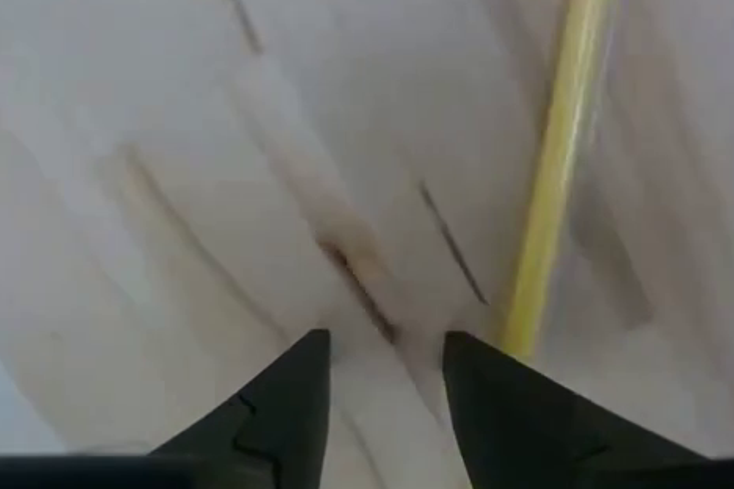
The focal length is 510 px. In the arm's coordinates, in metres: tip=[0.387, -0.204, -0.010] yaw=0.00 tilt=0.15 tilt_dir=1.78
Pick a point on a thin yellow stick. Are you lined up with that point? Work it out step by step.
Thin yellow stick: at (552, 215)
Where the gripper would land: (391, 350)
Error right in the image ≈ 0.030 m
Error up in the image ≈ 0.030 m
Image right, in the arm's axes = (cos(yaw), sin(yaw)) = (cos(0.00), sin(0.00)) = (1.000, 0.000)
Image up, in the arm's axes = (-sin(yaw), cos(yaw)) = (0.000, 1.000)
Move = error right × image right + error up × image up = 0.030 × (1.000, 0.000) + 0.030 × (0.000, 1.000) = (0.030, 0.030) m
Target = tip + move = (0.387, -0.204) + (0.030, 0.030) = (0.417, -0.174) m
Length of the move = √(0.030² + 0.030²) = 0.042 m
Lined up (within 0.02 m)? 0.042 ≥ 0.02, so no
